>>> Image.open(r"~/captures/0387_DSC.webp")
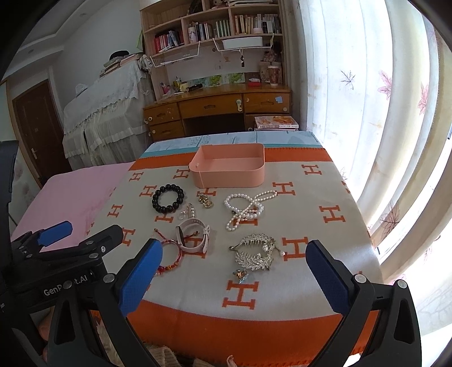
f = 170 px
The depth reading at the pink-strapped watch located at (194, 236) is 33.8 cm.
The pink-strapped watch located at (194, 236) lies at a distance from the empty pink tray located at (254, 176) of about 20.3 cm.
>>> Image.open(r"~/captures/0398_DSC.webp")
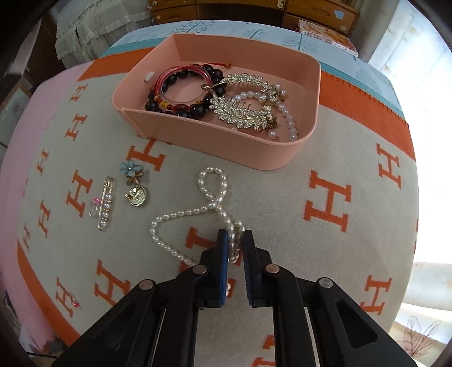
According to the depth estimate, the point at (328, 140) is 18.2 cm from the camera.
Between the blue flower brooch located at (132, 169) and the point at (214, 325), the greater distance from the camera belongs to the blue flower brooch located at (132, 169).
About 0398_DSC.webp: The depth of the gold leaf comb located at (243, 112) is 17.2 cm.
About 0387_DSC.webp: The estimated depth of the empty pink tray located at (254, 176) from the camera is 42.7 cm.
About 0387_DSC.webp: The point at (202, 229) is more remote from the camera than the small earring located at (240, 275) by 8.2 cm.
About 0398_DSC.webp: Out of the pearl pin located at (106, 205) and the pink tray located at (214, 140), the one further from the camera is the pearl pin.
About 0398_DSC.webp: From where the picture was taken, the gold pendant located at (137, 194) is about 15.9 cm away.
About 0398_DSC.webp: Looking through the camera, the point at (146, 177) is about 16.6 cm away.
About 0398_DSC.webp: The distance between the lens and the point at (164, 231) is 15.5 cm.
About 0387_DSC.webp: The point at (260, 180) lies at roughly 43.4 cm from the camera.
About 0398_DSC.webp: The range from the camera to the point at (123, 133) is 17.8 cm.
